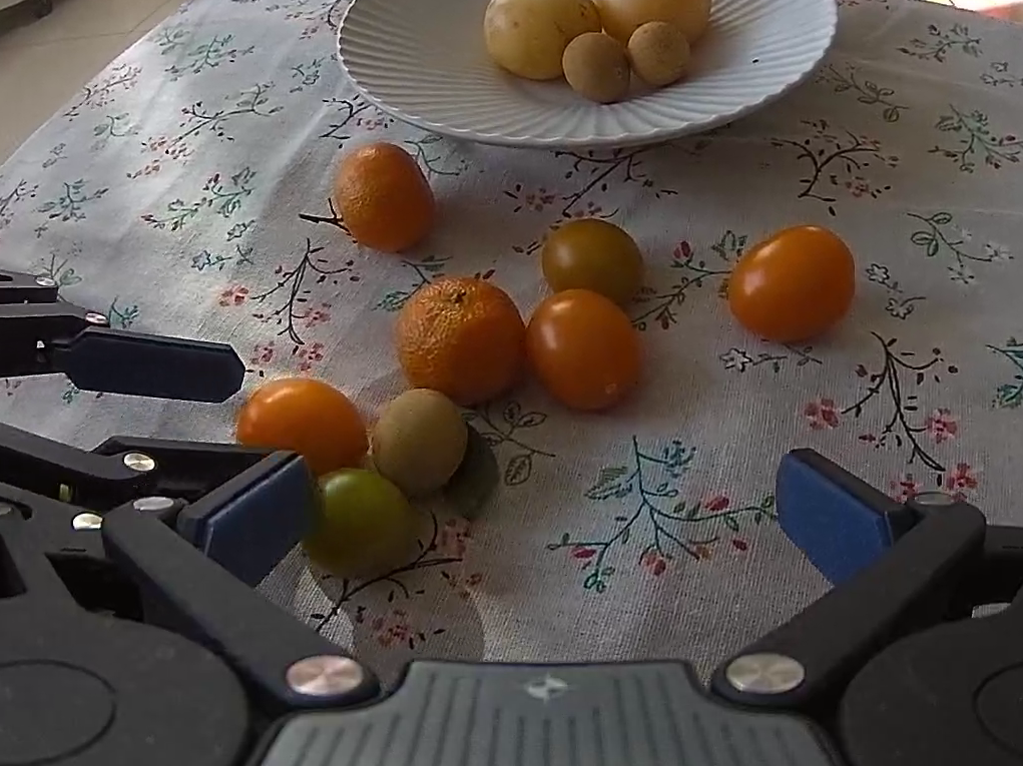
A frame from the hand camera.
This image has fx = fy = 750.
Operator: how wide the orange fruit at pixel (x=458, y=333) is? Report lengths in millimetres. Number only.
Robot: 35
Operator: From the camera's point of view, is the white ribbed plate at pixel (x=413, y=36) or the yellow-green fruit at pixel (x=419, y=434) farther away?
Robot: white ribbed plate
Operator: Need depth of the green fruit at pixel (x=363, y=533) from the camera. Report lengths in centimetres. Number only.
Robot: 16.9
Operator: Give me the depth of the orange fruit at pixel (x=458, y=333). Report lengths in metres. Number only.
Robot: 0.198
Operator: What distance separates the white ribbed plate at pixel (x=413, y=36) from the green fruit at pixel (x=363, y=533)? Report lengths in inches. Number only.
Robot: 8.8
